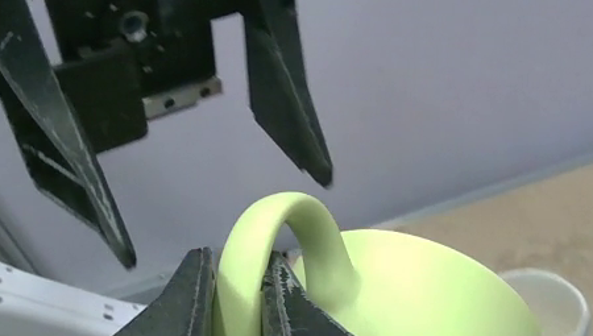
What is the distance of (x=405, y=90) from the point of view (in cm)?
71.9

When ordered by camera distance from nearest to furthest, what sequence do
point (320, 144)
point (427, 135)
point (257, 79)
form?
point (320, 144), point (257, 79), point (427, 135)

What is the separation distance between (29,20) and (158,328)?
0.531ft

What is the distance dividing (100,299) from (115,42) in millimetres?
278

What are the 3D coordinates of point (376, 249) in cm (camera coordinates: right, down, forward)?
(2.1, 2.2, 15.6)

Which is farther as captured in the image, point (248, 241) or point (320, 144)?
point (320, 144)

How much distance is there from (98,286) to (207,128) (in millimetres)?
299

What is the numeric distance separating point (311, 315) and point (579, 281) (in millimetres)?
590

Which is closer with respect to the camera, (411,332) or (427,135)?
(411,332)

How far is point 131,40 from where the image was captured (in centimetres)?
26.1

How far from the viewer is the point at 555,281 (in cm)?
47.9

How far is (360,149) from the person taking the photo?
752 mm

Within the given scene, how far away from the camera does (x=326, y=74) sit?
692mm

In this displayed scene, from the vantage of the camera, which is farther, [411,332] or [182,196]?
[182,196]

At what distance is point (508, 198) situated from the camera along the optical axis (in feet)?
2.425

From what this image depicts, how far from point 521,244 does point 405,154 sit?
0.181 m

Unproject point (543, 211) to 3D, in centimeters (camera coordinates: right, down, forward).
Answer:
(28.9, 5.2, 70.1)

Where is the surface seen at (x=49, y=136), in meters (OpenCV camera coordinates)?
(-0.094, -0.012, 0.210)

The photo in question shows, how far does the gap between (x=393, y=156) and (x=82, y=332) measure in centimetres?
46.7

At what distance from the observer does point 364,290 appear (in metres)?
0.147

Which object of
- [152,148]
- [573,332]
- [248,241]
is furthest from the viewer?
[152,148]

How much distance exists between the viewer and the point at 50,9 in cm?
23.5

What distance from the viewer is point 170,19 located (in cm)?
25.4
